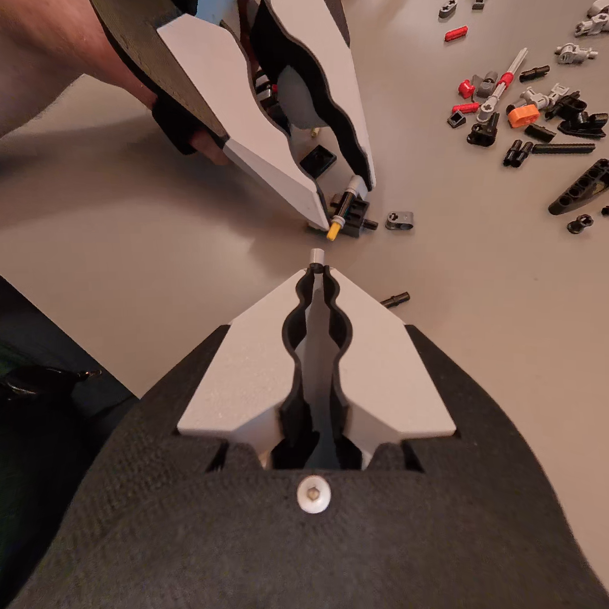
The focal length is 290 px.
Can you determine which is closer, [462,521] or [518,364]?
[462,521]

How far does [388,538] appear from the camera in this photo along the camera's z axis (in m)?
0.045

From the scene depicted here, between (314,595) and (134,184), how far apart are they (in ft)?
0.793

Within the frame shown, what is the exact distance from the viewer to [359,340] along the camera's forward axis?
88 millimetres

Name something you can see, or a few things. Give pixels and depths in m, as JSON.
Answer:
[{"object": "grey bush", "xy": [317, 255], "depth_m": 0.142}]

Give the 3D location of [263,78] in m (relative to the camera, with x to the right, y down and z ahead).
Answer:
(-0.029, -0.166, 0.206)

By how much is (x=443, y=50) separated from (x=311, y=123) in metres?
0.125

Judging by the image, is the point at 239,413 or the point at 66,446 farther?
the point at 66,446

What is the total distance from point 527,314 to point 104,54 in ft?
0.777

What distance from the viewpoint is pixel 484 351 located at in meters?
0.139

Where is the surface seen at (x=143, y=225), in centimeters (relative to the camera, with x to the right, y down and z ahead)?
(-10.8, -5.4, 19.6)

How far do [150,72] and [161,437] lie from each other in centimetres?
12.4

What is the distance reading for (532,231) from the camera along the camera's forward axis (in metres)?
0.150

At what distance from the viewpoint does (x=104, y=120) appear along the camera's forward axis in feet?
0.756

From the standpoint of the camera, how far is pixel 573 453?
121 mm

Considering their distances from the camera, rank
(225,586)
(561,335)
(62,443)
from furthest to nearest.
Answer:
(62,443), (561,335), (225,586)

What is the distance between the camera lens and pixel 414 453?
0.195 feet

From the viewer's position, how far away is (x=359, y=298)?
0.107 meters
